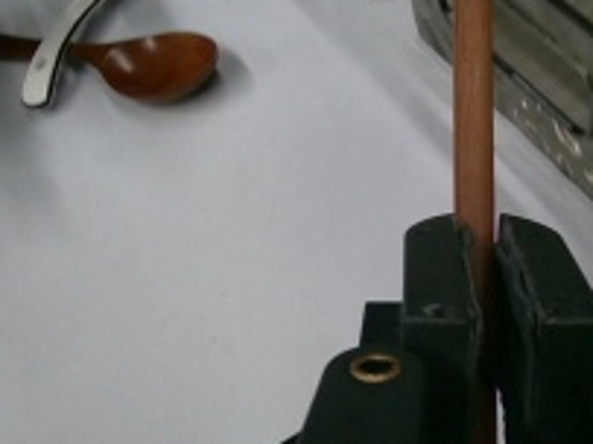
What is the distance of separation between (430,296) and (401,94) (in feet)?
0.66

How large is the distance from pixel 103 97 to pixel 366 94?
0.436 feet

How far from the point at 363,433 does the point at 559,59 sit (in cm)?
15.2

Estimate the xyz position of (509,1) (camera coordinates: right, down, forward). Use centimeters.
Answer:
(6.4, -6.6, 18.2)

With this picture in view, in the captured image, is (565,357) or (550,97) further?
(550,97)

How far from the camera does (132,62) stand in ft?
1.02

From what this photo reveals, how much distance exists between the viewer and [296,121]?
27.5 centimetres

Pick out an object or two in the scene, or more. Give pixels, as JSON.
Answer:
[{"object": "brown wooden chopstick", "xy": [471, 89]}]

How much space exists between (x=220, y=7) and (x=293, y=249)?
0.15 meters

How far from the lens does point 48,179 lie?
1.010ft

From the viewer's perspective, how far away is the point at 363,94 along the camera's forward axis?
0.27 metres

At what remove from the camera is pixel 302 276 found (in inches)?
9.25

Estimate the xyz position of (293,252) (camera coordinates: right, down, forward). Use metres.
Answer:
(0.000, 0.011, 0.241)

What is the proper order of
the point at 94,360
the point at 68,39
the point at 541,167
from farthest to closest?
the point at 68,39
the point at 94,360
the point at 541,167

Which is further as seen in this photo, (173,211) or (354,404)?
(173,211)

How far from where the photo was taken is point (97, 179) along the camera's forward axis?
297 mm

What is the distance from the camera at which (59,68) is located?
1.073ft

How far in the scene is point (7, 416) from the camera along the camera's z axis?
248 mm
